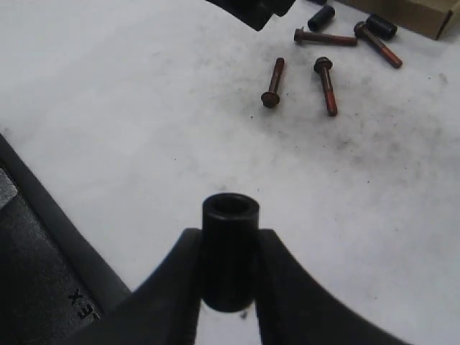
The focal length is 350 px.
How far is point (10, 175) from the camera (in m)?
0.382
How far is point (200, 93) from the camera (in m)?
0.418
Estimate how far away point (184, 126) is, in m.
0.395
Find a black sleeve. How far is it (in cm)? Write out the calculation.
Location: (230, 251)
Edges: (230, 193), (230, 312)
Size in pixels = 312 - 193 = 119 px
Actual size ≈ 3.7 cm
Depth = focal length × actual size / size in pixels = 350 × 3.7 / 119 = 10.9 cm
